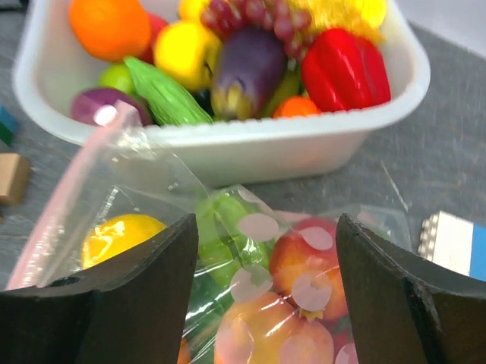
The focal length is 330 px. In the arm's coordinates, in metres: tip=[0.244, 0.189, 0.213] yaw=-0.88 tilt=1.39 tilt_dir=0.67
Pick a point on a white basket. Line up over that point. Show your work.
White basket: at (261, 161)
Spot straight below the gripper: (257, 262)
Gap right in the image ≈ 0.005 m
Gap up in the image ≈ 0.109 m
Image right, in the arm's axes = (cos(yaw), sin(yaw)) = (cos(-0.88), sin(-0.88)) = (0.637, -0.771)
Image up, in the arm's axes = (-sin(yaw), cos(yaw)) = (0.771, 0.637)
Move = gap right * image right + gap up * image up = 0.005 * (0.637, -0.771) + 0.109 * (0.771, 0.637) = (0.087, 0.066) m
New position = tip + move = (0.244, 0.189) + (0.087, 0.066) = (0.331, 0.255) m
Distance to move = sqrt(0.087^2 + 0.066^2) = 0.109 m
Lined up before moving (within 0.02 m)? 0.109 >= 0.02, so no
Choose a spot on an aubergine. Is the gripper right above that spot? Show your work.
Aubergine: at (252, 58)
Spot straight below the gripper: (257, 262)
Gap right in the image ≈ -0.008 m
Gap up in the image ≈ 0.193 m
Image right, in the arm's axes = (cos(yaw), sin(yaw)) = (cos(-0.88), sin(-0.88)) = (0.637, -0.771)
Image up, in the arm's axes = (-sin(yaw), cos(yaw)) = (0.771, 0.637)
Move = gap right * image right + gap up * image up = -0.008 * (0.637, -0.771) + 0.193 * (0.771, 0.637) = (0.144, 0.129) m
New position = tip + move = (0.244, 0.189) + (0.144, 0.129) = (0.388, 0.318) m
Distance to move = sqrt(0.144^2 + 0.129^2) = 0.193 m
Lined up (within 0.02 m)? 0.193 >= 0.02, so no
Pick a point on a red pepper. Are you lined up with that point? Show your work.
Red pepper: at (344, 77)
Spot straight below the gripper: (257, 262)
Gap right in the image ≈ 0.072 m
Gap up in the image ≈ 0.161 m
Image right, in the arm's axes = (cos(yaw), sin(yaw)) = (cos(-0.88), sin(-0.88)) = (0.637, -0.771)
Image up, in the arm's axes = (-sin(yaw), cos(yaw)) = (0.771, 0.637)
Move = gap right * image right + gap up * image up = 0.072 * (0.637, -0.771) + 0.161 * (0.771, 0.637) = (0.170, 0.047) m
New position = tip + move = (0.244, 0.189) + (0.170, 0.047) = (0.414, 0.236) m
Distance to move = sqrt(0.170^2 + 0.047^2) = 0.176 m
Lined up (within 0.02 m)? 0.176 >= 0.02, so no
